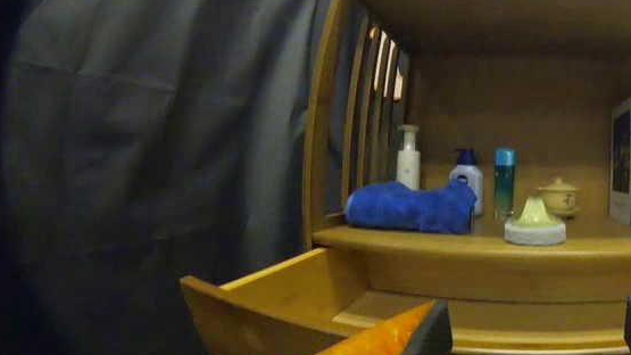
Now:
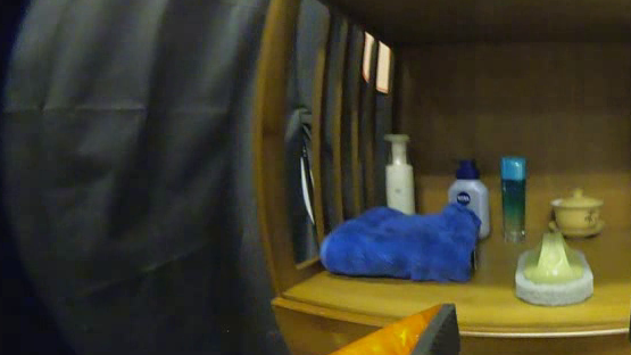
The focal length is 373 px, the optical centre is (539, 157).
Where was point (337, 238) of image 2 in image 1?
[360, 194]
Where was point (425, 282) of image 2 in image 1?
[431, 233]
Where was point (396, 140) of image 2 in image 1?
[408, 129]
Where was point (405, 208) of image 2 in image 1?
[412, 185]
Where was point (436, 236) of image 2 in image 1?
[443, 195]
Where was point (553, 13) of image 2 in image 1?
[543, 30]
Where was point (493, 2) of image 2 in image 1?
[497, 20]
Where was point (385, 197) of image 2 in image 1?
[396, 176]
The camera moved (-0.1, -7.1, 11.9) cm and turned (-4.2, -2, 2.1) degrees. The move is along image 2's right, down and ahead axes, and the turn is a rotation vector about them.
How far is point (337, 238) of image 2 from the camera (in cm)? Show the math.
Same point in image 1: (360, 194)
Lens distortion: too large to triangulate
Depth by eye: about 36.3 cm
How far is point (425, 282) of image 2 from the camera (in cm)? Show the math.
Same point in image 1: (431, 233)
Lens distortion: too large to triangulate
Depth by eye: about 38.4 cm
